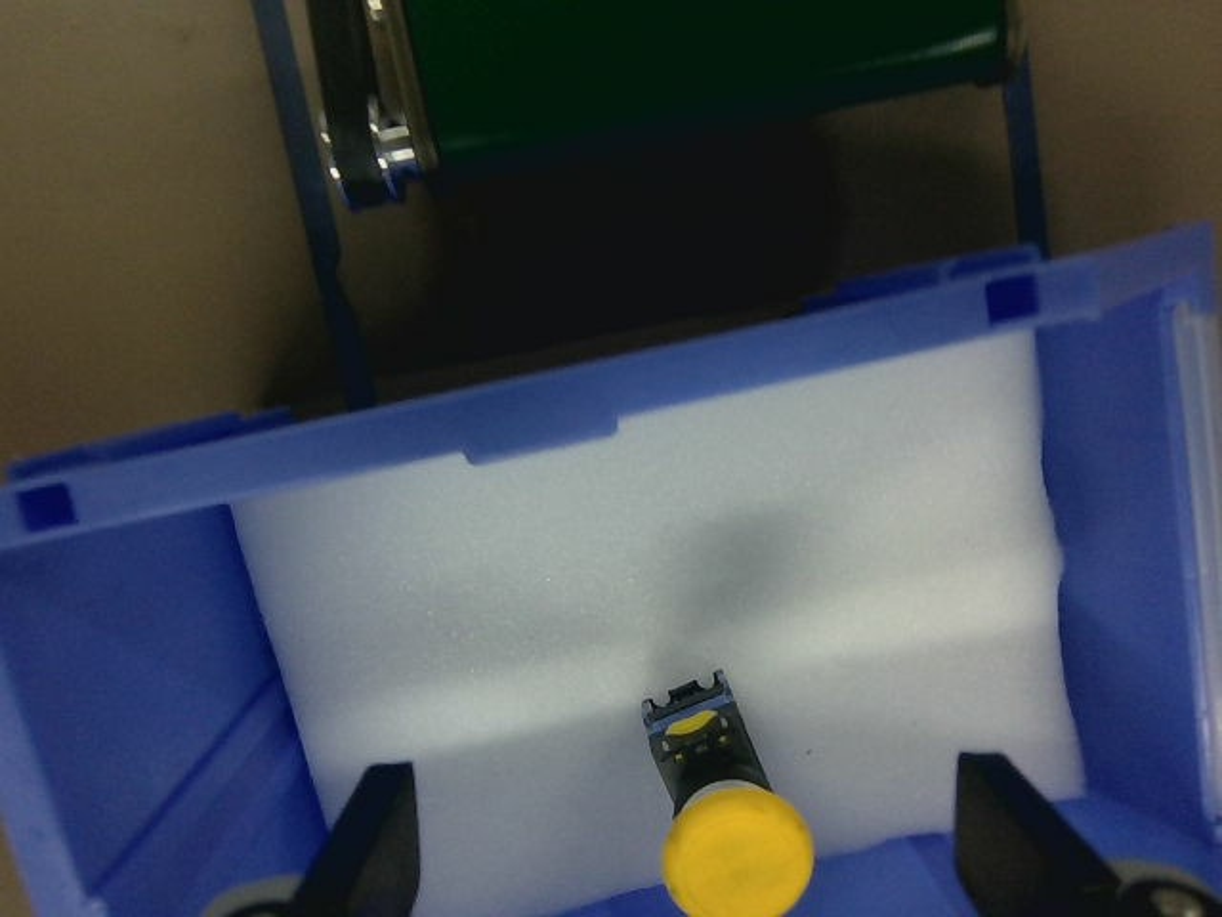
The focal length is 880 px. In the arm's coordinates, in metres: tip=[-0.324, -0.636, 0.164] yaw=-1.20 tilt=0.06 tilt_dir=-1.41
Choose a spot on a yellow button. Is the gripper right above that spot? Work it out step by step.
Yellow button: at (739, 845)
Going straight down, the gripper lands at: (628, 591)
Gap right in the picture ≈ 0.024 m
Gap up in the picture ≈ -0.050 m
Picture right, in the arm's axes = (cos(yaw), sin(yaw)) = (cos(-1.20), sin(-1.20)) = (0.362, -0.932)
Picture up, in the arm's axes = (-sin(yaw), cos(yaw)) = (0.932, 0.362)
Move = gap right * picture right + gap up * picture up = 0.024 * (0.362, -0.932) + (-0.050) * (0.932, 0.362) = (-0.038, -0.040) m
New position = tip + move = (-0.324, -0.636) + (-0.038, -0.040) = (-0.362, -0.676) m
Length of the move = sqrt((-0.038)^2 + (-0.040)^2) = 0.055 m
Lined up (within 0.02 m)? 0.055 >= 0.02, so no
